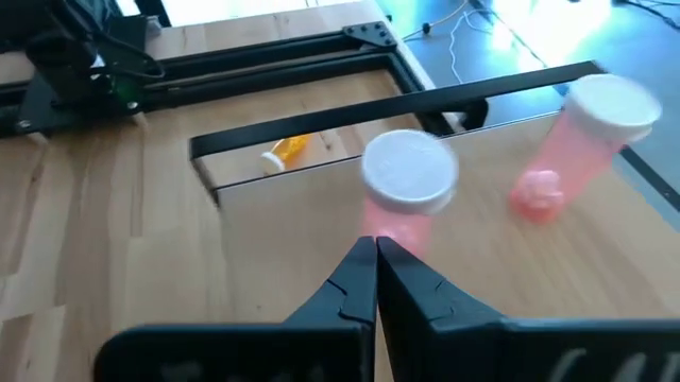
Give your best guess for how wide the white cap near column 409, row 162 is.
A) 2.7 centimeters
B) 0.9 centimeters
C) 1.6 centimeters
Answer: A
Along the viewing direction, how far away is the white cap near column 409, row 162?
A) 9.8 centimeters
B) 14.8 centimeters
Answer: A
i need the depth for the pink bottle near column 610, row 113
A) 5.1 centimeters
B) 11.1 centimeters
Answer: B
